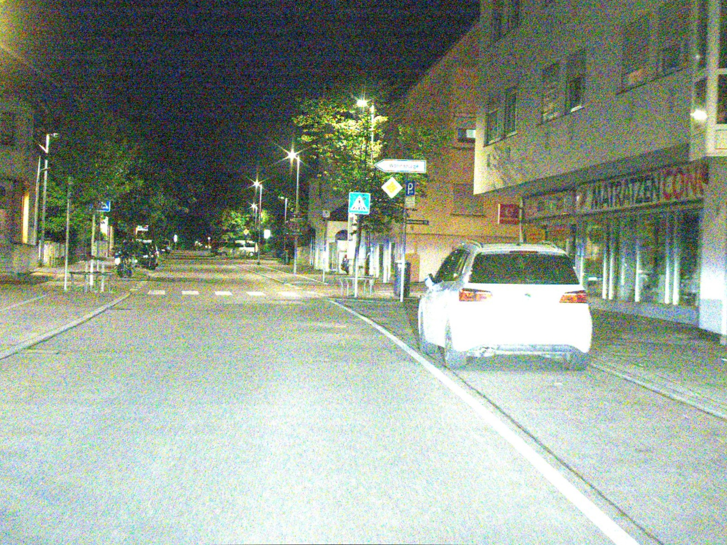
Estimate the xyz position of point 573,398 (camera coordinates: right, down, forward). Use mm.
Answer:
(2143, 1284, 15982)

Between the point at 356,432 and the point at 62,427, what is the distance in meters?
2.46

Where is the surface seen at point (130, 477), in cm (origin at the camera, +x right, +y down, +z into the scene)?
(-155, 135, 1029)

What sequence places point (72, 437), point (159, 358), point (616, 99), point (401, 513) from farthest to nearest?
point (616, 99), point (159, 358), point (72, 437), point (401, 513)

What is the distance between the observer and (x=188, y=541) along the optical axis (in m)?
8.25

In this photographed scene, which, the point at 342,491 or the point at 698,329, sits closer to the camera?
the point at 342,491

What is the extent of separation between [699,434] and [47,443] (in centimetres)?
539

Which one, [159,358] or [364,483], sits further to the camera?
[159,358]

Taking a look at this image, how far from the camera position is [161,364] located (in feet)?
65.7

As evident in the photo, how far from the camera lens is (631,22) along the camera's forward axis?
104 feet

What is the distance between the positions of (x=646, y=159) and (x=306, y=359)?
468 inches

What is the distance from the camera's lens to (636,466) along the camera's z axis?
11138mm

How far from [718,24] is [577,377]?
7.98 metres

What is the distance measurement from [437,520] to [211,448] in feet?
11.0

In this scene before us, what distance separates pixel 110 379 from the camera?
1772cm

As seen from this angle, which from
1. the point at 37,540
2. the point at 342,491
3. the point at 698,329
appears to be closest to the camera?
the point at 37,540

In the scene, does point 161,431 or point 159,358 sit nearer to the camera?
point 161,431

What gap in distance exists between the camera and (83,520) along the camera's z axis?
343 inches

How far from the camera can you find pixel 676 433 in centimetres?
1312

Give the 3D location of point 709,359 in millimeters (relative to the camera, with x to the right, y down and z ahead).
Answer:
(4749, 1180, 21479)

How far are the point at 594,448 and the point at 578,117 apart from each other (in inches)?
973

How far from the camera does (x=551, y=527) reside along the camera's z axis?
874 cm

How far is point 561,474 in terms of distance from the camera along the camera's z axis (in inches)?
420
